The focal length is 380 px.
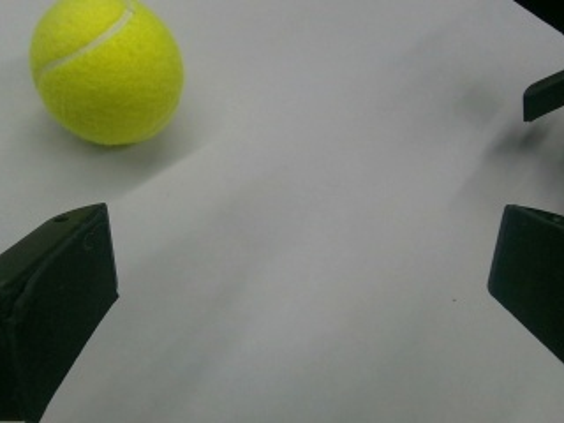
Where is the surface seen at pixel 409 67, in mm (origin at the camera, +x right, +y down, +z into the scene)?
(99, -112, 303)

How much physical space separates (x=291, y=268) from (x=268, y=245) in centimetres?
1.6

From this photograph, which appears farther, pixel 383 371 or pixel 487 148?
pixel 487 148

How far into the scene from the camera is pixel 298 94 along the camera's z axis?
0.254 m

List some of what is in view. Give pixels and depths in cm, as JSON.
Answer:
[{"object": "ball", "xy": [106, 73], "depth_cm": 14.6}]

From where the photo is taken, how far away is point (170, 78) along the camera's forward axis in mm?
164

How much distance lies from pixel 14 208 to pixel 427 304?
8.20 inches

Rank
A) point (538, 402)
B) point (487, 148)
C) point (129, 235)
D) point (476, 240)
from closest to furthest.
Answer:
point (129, 235) < point (538, 402) < point (476, 240) < point (487, 148)

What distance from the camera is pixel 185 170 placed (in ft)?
0.661

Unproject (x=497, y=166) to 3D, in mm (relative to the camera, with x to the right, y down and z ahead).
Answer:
(153, -32, 279)

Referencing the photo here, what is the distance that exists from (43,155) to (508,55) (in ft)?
1.251

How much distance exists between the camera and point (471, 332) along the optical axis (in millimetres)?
207

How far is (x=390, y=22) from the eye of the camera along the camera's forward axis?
0.325 meters

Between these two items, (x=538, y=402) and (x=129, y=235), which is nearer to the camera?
(x=129, y=235)

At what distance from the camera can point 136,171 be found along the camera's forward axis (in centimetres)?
19.2

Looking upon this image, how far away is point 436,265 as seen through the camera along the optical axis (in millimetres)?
222

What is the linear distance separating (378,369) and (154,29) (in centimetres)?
18.2

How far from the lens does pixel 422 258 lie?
8.69 inches
